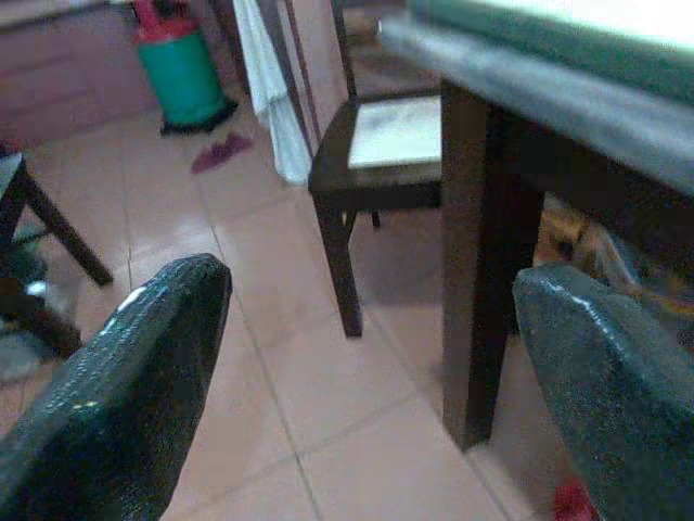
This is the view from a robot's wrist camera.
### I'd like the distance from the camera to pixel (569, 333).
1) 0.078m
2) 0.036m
1

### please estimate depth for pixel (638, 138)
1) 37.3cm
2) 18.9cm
2

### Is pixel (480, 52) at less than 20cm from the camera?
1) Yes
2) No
2

